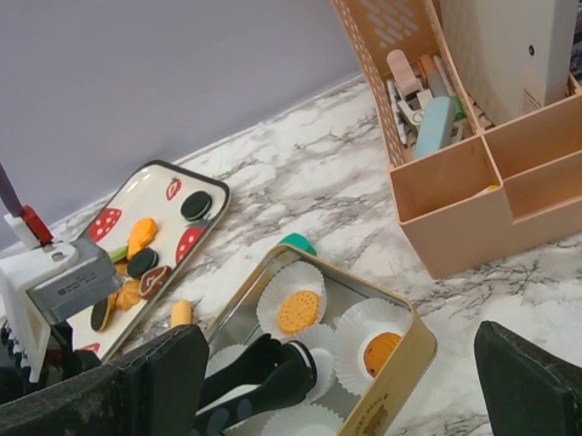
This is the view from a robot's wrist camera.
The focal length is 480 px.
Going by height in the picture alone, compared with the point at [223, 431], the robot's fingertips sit higher.
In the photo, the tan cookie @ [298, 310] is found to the left of the gripper.
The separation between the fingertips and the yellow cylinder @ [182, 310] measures 0.436 metres.
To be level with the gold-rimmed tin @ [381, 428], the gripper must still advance 0.068 metres.
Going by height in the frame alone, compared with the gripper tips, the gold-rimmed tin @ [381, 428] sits lower.
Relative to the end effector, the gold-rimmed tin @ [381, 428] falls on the right.
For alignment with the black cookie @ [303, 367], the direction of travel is left.
